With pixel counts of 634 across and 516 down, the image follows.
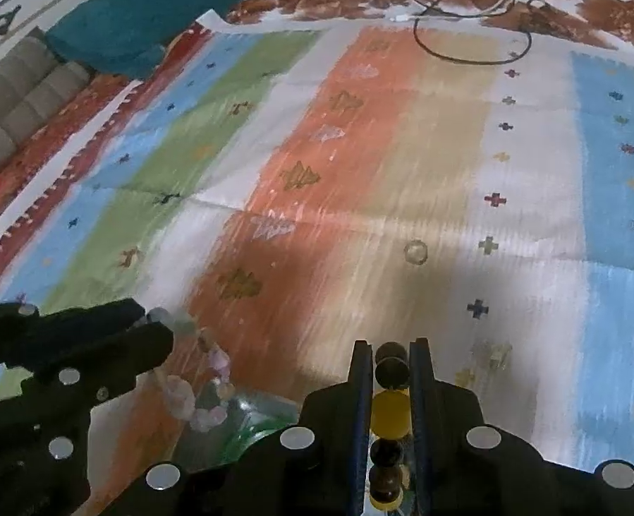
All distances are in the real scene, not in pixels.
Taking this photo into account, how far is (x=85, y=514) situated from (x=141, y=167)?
39.7cm

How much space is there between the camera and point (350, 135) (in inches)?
18.04

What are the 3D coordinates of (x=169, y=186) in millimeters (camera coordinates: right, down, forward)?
(-169, -78, 468)

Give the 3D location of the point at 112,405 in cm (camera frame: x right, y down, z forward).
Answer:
(-17.0, 11.6, 30.9)

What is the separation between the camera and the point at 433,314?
313mm

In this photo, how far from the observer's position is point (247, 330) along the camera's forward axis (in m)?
0.334

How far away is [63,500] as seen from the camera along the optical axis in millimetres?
77

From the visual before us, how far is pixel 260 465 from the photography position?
0.232ft

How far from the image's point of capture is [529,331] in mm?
284

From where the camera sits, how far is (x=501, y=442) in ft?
0.223

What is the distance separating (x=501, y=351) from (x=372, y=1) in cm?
66.1

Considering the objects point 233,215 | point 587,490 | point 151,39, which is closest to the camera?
point 587,490

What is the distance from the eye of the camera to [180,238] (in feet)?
1.351

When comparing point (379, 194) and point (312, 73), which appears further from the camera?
point (312, 73)

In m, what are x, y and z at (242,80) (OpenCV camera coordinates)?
(-0.115, -0.254, 0.588)

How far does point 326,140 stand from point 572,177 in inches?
10.25

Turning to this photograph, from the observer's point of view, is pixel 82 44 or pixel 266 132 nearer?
pixel 266 132

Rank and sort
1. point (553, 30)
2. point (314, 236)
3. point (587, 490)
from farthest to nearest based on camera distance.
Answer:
point (553, 30), point (314, 236), point (587, 490)

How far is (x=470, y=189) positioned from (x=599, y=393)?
0.707 feet

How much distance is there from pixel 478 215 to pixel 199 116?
0.386 metres

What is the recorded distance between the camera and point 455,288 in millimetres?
321

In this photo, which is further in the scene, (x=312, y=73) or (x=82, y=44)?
(x=82, y=44)

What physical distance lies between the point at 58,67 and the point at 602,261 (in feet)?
3.180
